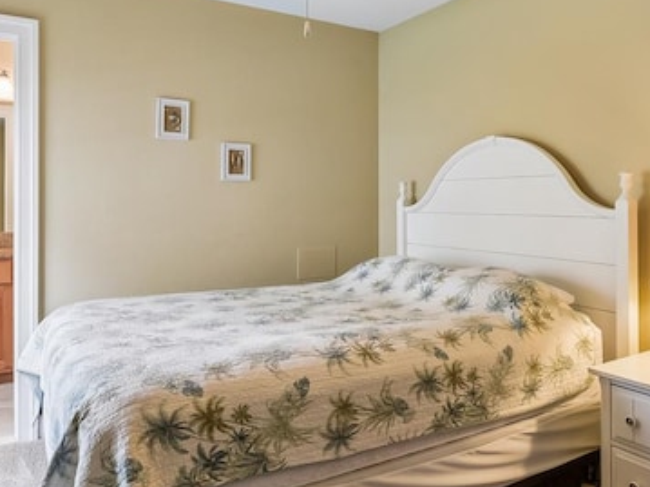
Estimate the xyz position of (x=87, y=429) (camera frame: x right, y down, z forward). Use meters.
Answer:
(-0.60, 0.47, 1.51)

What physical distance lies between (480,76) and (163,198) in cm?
197

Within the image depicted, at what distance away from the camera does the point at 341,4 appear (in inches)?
134

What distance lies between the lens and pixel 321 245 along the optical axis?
3863 millimetres

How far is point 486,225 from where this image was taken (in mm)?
3011

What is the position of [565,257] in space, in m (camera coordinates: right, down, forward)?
(1.15, 0.07, 2.59)

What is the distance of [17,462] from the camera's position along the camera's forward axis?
9.31ft

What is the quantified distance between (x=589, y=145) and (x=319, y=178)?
5.98 ft

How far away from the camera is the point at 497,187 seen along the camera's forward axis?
294 cm

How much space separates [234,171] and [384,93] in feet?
4.12

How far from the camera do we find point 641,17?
228 centimetres

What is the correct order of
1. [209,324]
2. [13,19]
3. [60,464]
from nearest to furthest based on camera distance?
[60,464]
[209,324]
[13,19]

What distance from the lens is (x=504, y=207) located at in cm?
290

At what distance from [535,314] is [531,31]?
1.50 m

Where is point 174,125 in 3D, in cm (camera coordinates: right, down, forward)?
(-87, -70, 332)

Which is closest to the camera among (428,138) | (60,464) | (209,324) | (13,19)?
(60,464)

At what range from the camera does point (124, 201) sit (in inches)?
127

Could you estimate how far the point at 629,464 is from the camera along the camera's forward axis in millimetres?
2003

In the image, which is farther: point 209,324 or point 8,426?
point 8,426

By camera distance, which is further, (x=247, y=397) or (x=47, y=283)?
(x=47, y=283)

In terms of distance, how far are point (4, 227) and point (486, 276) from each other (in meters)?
3.68

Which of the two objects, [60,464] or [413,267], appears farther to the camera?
[413,267]

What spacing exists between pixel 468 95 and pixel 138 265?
84.7 inches
